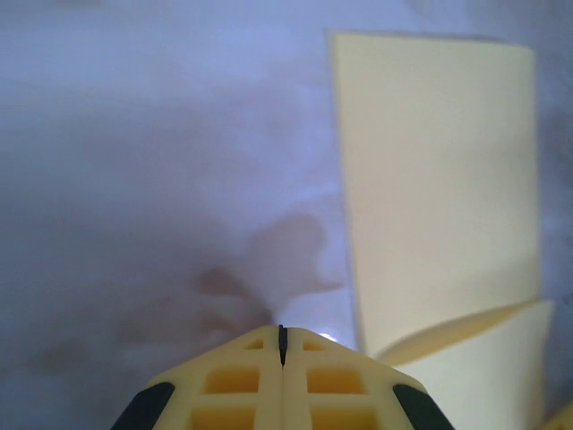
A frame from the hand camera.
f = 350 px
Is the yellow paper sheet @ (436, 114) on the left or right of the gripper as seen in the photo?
right
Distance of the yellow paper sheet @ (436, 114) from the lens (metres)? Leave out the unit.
0.125
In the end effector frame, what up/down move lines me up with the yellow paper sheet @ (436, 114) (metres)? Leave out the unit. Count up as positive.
+0.050
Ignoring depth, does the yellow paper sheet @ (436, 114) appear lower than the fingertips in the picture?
no
